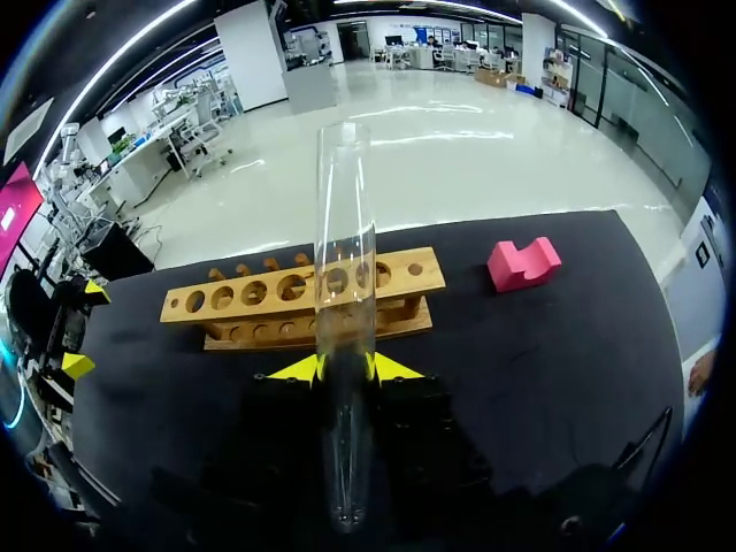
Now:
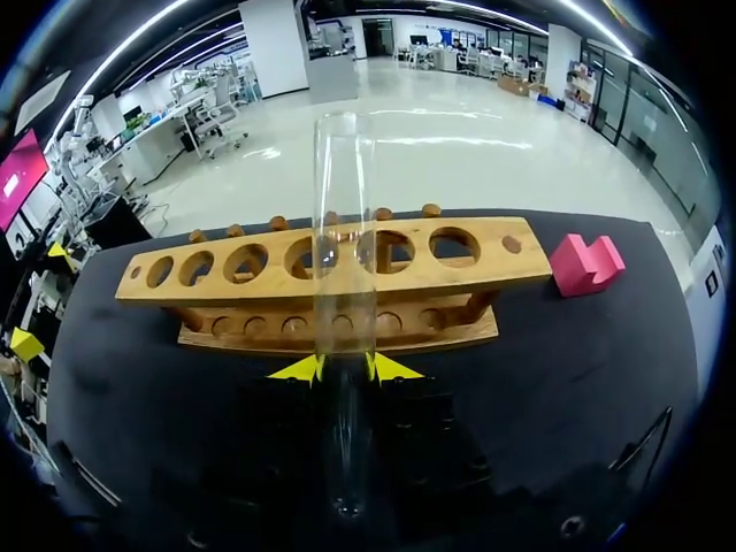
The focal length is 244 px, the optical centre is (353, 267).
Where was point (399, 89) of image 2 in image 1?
[378, 91]
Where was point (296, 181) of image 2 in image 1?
[283, 193]
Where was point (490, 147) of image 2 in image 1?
[470, 142]
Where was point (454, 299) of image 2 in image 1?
[398, 302]
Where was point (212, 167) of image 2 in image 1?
[200, 185]
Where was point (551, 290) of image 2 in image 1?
[486, 288]
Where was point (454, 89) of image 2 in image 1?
[432, 86]
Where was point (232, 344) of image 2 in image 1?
[245, 345]
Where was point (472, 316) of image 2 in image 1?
[410, 314]
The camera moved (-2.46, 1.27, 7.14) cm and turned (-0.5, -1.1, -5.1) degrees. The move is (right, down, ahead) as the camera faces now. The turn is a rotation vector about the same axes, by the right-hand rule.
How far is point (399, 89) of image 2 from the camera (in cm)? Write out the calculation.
Match in image 1: (378, 91)
Lens distortion: too large to triangulate
Depth by eye: about 309.1 cm
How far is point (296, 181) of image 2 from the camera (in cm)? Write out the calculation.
Match in image 1: (283, 193)
Lens distortion: small
Corrected for the turn = (283, 193) rotated by (0.5, 1.1, 5.1) degrees = (295, 185)
Disparity in y = 185 - 181 = 4 px, too small to triangulate
Depth by eye: about 168.3 cm
